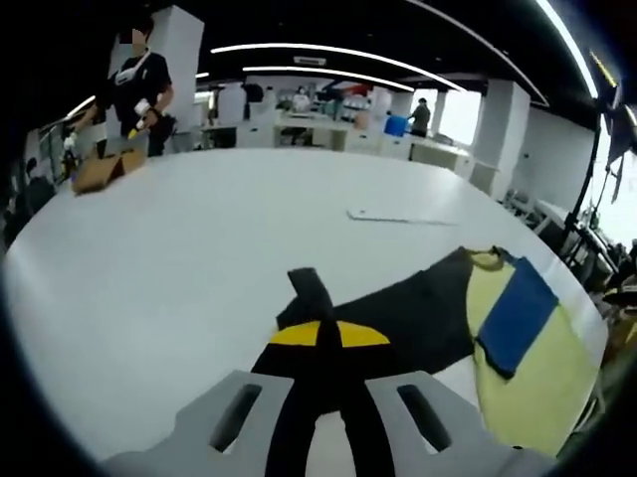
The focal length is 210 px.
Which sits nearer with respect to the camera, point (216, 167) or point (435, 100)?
point (216, 167)

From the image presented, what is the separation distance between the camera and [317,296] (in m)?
0.134

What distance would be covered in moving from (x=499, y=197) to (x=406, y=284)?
175.71 inches

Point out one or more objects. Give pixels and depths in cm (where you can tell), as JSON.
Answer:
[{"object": "thin pale strip", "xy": [392, 217], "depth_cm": 43.4}, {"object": "grey sleeve", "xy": [418, 318], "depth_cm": 21.9}, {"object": "blue sleeve", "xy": [516, 316]}]

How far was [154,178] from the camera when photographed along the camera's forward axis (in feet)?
1.698

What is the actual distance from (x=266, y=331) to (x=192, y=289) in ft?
0.369

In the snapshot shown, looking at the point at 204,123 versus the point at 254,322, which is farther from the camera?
the point at 204,123

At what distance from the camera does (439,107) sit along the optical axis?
4.723 metres

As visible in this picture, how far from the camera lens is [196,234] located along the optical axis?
310 mm

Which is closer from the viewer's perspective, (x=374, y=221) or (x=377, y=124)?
(x=374, y=221)

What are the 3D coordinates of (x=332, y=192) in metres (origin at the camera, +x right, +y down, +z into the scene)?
(0.013, -0.102, 0.504)

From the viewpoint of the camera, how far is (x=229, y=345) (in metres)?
0.172

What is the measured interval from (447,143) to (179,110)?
4.617 meters

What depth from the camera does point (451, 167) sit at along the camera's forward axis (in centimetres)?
254.4

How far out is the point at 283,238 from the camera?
1.087 ft

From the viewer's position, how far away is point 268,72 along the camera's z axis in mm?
4784

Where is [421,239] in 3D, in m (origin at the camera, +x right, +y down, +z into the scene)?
(0.178, 0.010, 0.372)

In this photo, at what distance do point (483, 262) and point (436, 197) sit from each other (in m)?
0.317
